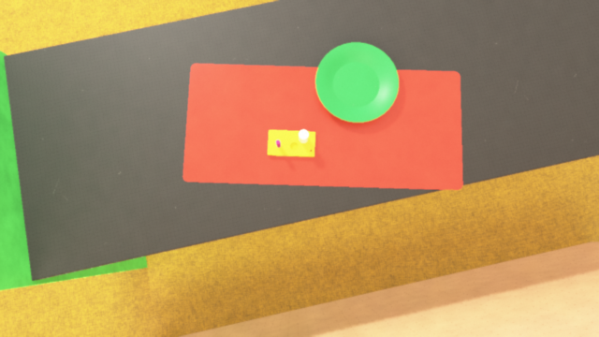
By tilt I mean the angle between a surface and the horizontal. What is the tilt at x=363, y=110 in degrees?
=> 23
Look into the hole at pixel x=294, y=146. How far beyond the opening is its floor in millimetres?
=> 7
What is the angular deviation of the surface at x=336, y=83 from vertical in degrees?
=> 87
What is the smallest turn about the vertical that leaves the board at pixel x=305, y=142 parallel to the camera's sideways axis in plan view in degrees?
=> 2
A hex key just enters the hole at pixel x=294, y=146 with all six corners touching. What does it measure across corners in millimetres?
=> 20
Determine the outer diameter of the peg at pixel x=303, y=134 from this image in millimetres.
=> 23
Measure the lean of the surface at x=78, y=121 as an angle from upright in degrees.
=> 90
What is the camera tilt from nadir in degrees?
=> 9
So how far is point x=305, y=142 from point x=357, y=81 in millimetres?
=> 209
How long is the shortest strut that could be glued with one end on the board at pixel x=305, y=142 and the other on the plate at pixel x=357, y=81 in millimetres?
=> 62
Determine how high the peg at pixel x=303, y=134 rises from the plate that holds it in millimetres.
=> 48
